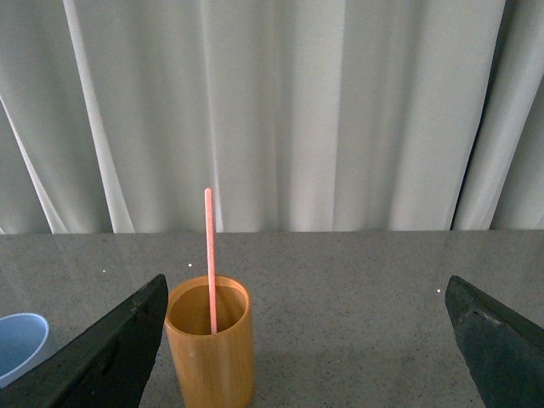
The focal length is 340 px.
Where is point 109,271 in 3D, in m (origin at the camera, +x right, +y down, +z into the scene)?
(-0.268, 0.104, 0.552)

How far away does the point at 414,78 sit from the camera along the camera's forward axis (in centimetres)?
51.4

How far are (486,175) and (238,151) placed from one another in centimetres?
42.8

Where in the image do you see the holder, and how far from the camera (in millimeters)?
(210, 347), 283 millimeters

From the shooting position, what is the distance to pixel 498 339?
0.260ft

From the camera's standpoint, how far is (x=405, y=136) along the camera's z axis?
561 mm

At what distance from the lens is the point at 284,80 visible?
0.523 m

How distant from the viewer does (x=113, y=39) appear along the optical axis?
47.6 centimetres

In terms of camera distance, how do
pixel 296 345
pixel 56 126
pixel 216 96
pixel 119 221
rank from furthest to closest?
pixel 119 221 > pixel 56 126 > pixel 216 96 > pixel 296 345

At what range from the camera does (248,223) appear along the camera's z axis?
25.22 inches

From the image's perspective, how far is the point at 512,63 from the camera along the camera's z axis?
49.6cm

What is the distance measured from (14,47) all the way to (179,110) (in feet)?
0.789

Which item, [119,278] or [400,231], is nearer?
[119,278]

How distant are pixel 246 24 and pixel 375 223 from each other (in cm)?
42.0

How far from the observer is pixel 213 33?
466 millimetres

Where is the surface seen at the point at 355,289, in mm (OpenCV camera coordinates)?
(125, 122, 507)

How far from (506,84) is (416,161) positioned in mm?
167

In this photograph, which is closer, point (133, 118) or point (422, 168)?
point (133, 118)
